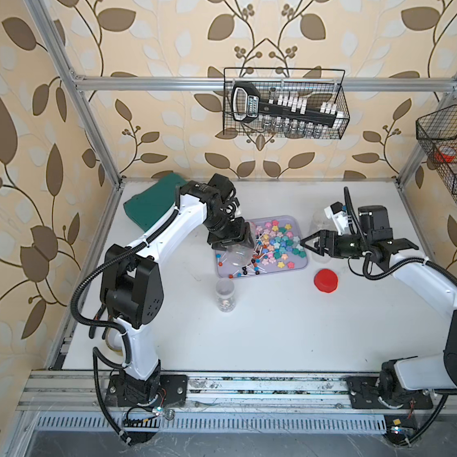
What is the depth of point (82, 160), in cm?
103.5
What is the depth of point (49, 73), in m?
0.88
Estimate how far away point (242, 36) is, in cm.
83.9
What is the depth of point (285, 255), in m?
0.99
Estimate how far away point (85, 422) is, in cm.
71.7
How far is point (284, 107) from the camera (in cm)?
85.3
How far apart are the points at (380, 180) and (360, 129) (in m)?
0.28
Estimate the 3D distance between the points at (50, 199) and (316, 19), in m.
0.90
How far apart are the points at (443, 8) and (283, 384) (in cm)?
106.7
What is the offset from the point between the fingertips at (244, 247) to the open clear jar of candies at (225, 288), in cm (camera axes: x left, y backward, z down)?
5.3, 0.6, 11.5
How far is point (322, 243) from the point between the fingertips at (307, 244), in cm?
9.7
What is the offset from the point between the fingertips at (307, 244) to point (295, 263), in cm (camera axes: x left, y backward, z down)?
1.2, -12.7, 7.6
